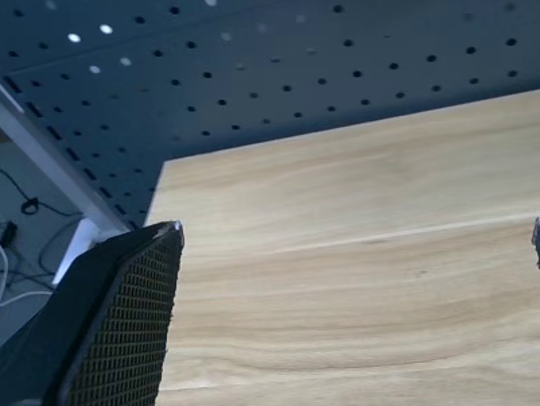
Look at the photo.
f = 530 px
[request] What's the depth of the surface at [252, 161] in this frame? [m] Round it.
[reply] About 0.42 m.
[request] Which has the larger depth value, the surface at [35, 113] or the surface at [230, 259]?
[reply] The surface at [35, 113].
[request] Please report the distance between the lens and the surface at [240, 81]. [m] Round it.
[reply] About 0.41 m.
